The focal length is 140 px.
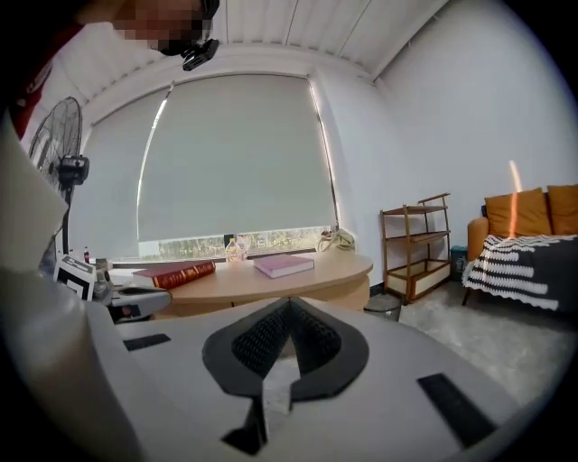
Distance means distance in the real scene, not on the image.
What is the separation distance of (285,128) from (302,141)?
200 mm

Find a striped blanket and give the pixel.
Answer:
(525, 243)

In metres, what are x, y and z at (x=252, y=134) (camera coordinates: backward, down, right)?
(-1.037, -0.838, -0.345)

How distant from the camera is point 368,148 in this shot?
3.420ft

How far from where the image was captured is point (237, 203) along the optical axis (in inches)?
38.75

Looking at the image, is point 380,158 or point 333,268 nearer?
point 333,268

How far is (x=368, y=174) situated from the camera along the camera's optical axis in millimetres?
1013

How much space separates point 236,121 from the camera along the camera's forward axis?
3.313ft

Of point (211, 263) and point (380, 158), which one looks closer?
point (211, 263)

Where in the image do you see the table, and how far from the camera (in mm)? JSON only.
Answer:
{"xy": [270, 281], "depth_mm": 361}

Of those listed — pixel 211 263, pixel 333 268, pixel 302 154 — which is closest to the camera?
pixel 333 268

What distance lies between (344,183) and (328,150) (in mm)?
422

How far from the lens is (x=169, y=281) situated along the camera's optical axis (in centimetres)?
29.2

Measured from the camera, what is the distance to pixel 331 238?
92.5cm

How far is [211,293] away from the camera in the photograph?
28.6 centimetres

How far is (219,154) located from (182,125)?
1.879ft

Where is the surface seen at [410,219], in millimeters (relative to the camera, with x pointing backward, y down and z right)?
(-1083, -98, 1163)

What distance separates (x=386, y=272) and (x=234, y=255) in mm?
1193

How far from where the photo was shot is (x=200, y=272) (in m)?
0.422
